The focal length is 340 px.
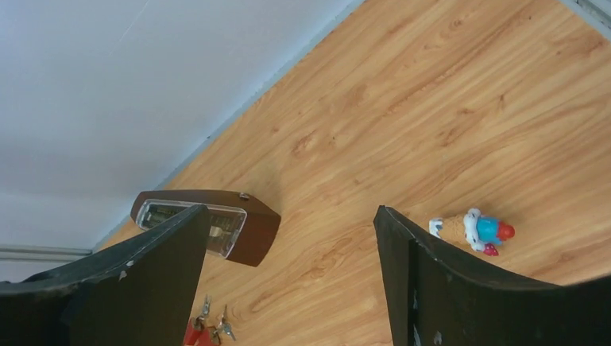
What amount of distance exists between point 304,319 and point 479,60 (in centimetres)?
40.2

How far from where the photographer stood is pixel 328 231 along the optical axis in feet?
1.58

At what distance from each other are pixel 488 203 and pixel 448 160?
0.07 metres

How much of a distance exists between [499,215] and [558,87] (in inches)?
5.75

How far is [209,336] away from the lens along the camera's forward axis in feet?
1.81

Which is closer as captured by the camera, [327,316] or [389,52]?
[327,316]

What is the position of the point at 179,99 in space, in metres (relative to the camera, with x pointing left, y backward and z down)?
(0.233, -0.629, -0.137)

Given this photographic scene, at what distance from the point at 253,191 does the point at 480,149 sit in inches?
14.14

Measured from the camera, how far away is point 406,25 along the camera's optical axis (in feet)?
1.60

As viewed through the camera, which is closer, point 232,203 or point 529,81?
point 529,81

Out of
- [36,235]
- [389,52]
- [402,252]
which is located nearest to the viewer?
[402,252]

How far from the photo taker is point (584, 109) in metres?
0.34

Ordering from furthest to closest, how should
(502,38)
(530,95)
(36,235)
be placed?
1. (36,235)
2. (502,38)
3. (530,95)

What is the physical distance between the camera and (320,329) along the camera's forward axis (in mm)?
451

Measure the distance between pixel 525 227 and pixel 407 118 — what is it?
188 millimetres

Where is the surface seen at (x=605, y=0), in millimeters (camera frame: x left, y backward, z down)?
(-310, -353, -178)

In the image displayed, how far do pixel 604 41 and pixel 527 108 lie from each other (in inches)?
3.51

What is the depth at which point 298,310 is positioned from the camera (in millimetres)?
479

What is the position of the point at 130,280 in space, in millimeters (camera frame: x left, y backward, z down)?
(43, -83, 27)

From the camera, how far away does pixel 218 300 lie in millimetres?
582

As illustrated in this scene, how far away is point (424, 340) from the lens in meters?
0.09

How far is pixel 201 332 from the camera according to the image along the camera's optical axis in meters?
0.58
